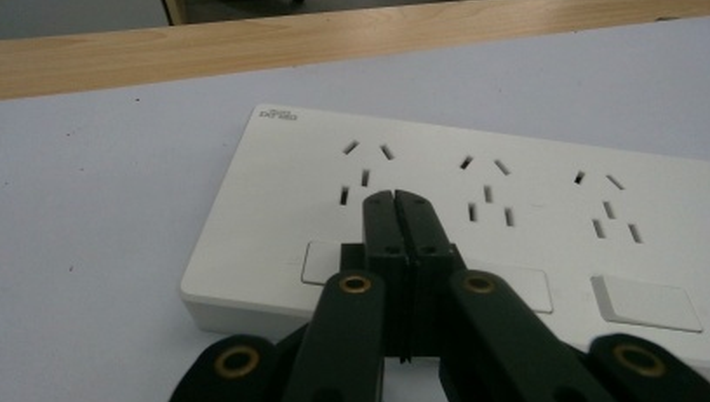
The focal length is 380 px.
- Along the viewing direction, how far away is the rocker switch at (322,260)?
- The rocker switch at (322,260) has a depth from the camera of 0.112 metres.
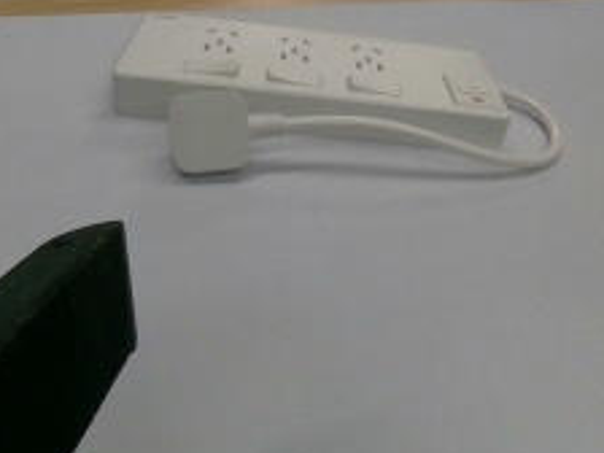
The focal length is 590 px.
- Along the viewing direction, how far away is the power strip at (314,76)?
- The power strip at (314,76) has a depth from the camera of 0.318 metres.
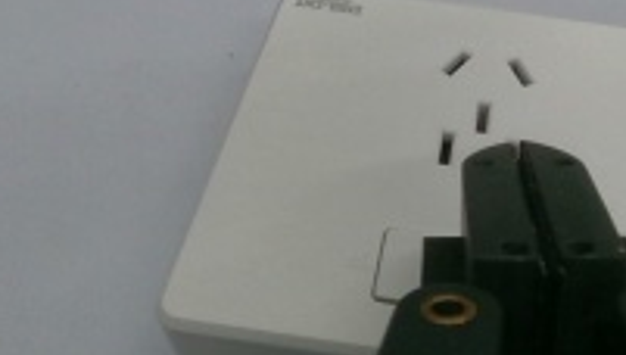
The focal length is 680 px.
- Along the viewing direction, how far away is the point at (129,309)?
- The point at (129,309) has a depth from the camera of 0.143 metres.
